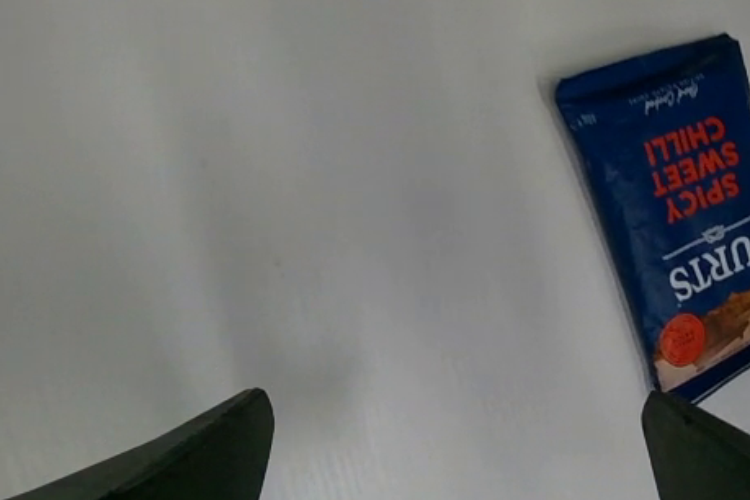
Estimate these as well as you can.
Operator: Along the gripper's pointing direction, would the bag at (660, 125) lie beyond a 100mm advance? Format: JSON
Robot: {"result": true}
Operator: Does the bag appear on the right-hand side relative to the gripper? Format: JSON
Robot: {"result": true}
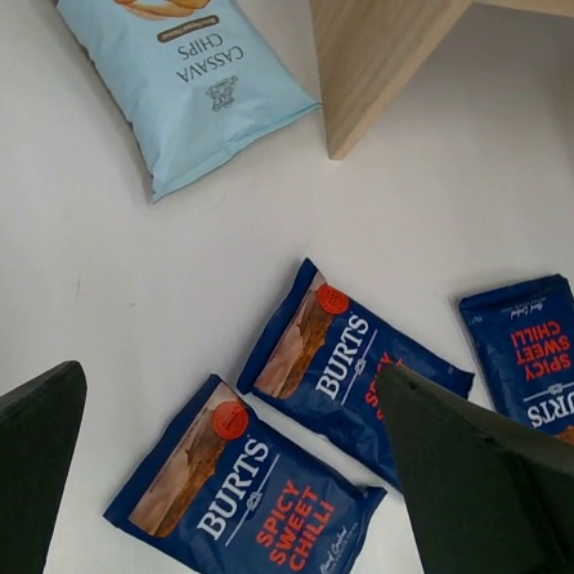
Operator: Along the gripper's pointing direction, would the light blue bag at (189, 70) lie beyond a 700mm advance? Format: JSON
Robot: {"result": false}
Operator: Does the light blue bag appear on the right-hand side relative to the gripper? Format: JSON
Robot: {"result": false}
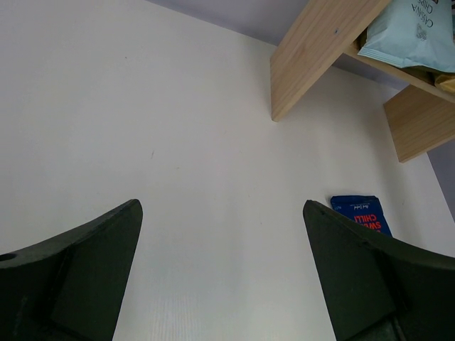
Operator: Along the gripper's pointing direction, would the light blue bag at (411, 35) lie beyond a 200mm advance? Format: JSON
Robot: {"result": true}
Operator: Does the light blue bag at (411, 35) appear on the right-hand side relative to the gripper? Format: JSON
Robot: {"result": true}
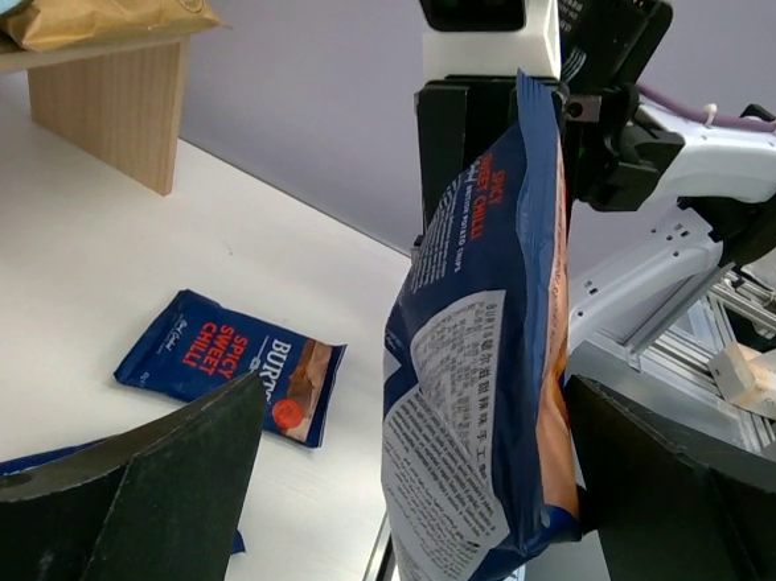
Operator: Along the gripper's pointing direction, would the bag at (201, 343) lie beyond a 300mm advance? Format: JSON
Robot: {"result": false}
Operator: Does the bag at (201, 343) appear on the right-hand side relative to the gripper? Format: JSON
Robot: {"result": false}
